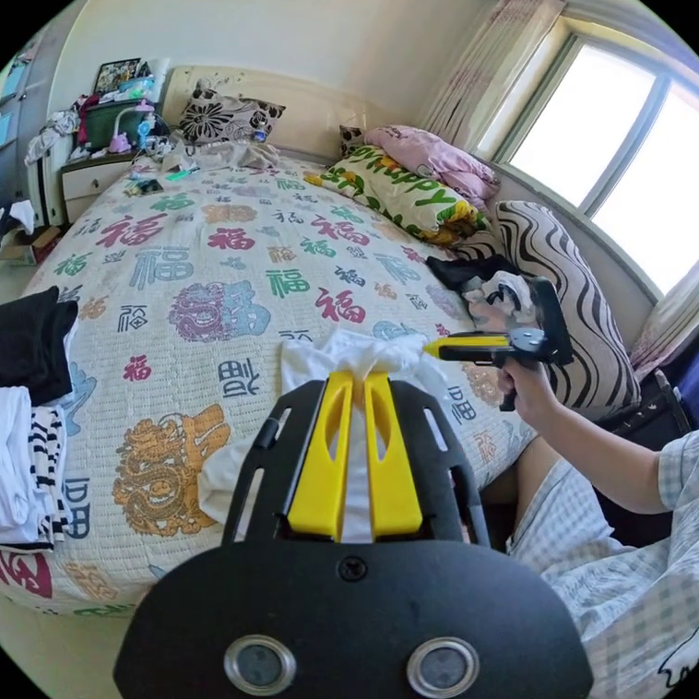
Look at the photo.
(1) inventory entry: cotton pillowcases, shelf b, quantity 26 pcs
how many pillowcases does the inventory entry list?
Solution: 26 pcs
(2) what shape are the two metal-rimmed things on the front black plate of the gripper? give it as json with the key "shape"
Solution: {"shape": "round"}
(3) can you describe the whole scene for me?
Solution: it's a fisheye view of a bedroom with a big bed covered in a cream quilt printed with colorful chinese characters and dragon-like designs. a black and yellow gripper in the foreground is at a white piece of fabric, and a person on the right holds a similar yellow and black tool. there are pillows and a bright window on the right, folded clothes on the left, and a cluttered nightstand at the back.
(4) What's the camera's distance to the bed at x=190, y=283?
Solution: 19.1 inches
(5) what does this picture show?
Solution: a black and yellow gripper and a person with a similar handheld tool working with white fabric on a patterned bed in a bedroom.
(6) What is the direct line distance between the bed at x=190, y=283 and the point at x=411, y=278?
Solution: 25.3 inches
